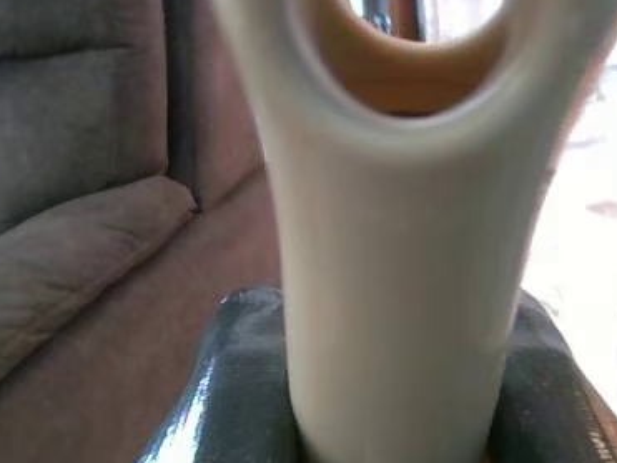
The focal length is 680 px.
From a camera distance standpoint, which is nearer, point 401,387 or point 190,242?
point 401,387

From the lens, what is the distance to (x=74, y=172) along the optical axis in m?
0.867

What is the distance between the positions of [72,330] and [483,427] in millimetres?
783

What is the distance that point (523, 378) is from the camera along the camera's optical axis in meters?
0.066

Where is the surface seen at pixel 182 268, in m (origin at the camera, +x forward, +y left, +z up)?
(0.915, 0.170, -0.051)

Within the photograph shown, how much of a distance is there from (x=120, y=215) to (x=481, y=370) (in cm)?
83.8

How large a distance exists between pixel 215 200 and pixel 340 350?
0.951 m

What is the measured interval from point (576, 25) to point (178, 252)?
888 millimetres

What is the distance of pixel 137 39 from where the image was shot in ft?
2.900

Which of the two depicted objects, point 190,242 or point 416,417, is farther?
point 190,242

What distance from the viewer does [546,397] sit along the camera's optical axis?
6.4 centimetres

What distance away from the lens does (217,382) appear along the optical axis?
0.220ft

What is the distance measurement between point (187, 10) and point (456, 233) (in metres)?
0.947

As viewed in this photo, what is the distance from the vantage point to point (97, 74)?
0.857 m

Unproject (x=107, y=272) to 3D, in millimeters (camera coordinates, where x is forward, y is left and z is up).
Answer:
(814, 240, -50)

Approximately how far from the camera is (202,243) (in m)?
0.954

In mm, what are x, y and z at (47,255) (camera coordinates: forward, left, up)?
(786, 300, -29)

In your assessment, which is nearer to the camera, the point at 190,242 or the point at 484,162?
the point at 484,162

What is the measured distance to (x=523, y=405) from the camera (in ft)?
0.206

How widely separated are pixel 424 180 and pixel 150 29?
2.972ft

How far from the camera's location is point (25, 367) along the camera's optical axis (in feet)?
2.417
